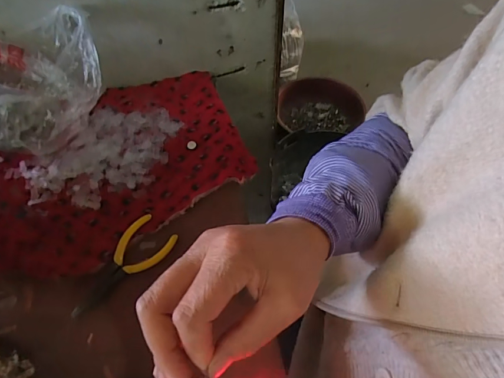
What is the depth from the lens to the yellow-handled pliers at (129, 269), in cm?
36.3
